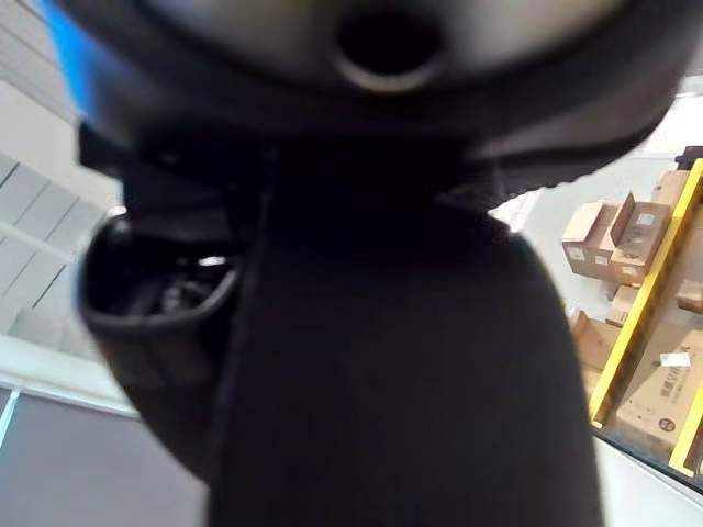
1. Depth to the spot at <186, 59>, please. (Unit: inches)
The depth is 1.8 inches.
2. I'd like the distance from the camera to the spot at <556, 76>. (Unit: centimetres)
About 4.9 centimetres.
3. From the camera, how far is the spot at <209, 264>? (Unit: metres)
About 0.062 metres from the camera.
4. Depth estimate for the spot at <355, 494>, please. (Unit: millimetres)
That's 43 millimetres.
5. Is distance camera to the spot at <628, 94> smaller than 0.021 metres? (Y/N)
N
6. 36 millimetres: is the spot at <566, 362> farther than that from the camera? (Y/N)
Y
